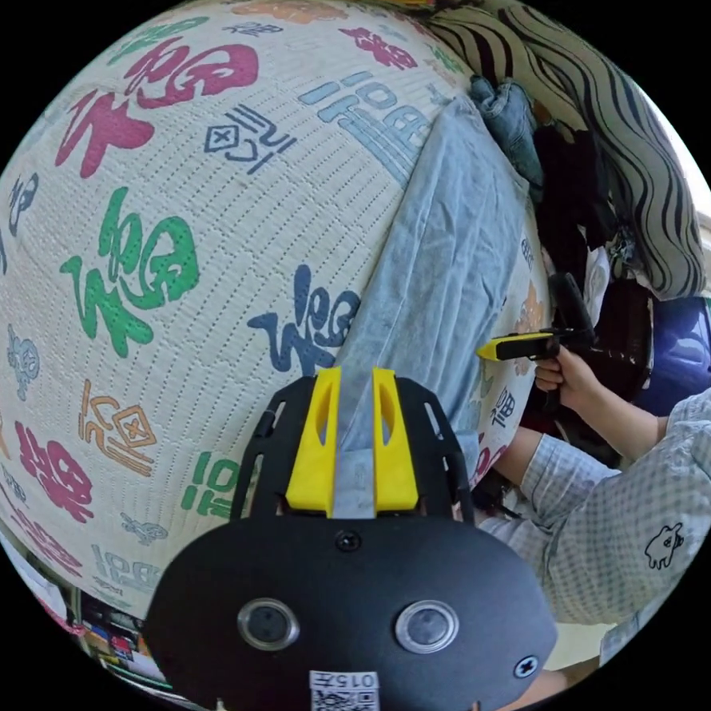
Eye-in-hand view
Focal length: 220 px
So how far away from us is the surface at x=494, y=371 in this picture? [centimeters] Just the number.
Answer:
34.7
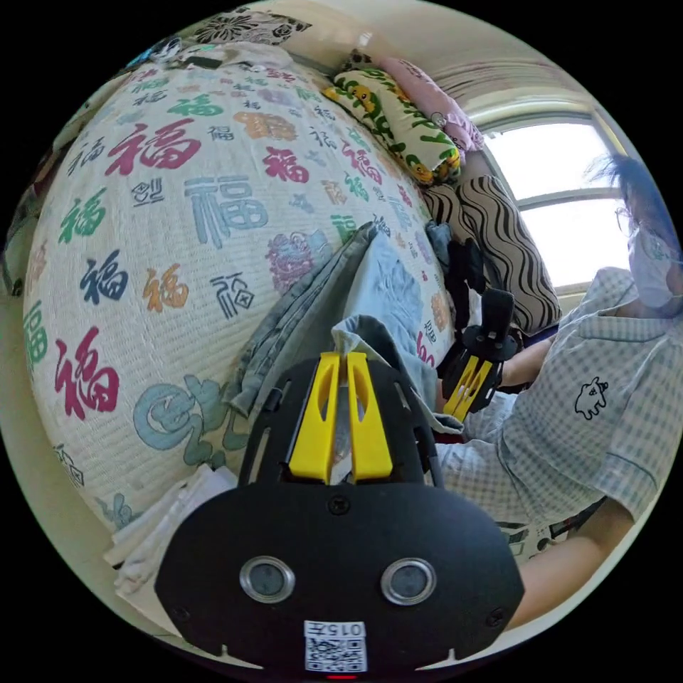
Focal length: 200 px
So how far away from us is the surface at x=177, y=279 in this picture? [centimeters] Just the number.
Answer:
23.3
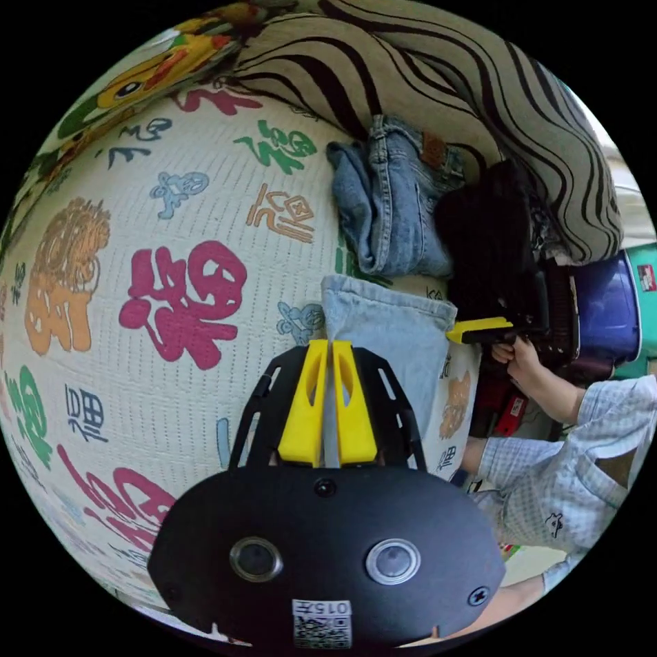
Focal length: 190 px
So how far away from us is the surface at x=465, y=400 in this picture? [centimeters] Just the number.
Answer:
49.5
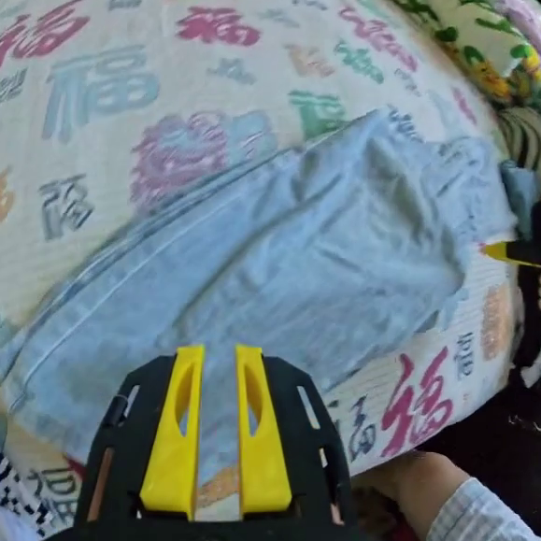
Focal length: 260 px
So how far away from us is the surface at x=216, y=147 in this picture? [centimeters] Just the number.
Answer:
31.6
